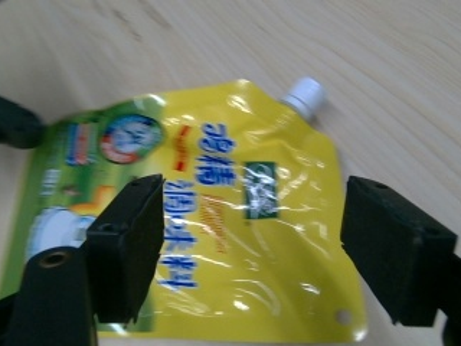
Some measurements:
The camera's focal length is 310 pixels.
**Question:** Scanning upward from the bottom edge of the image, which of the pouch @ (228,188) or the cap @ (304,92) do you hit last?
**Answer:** The cap.

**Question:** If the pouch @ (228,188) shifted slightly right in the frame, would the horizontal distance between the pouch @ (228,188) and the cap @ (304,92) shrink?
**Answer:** Yes.

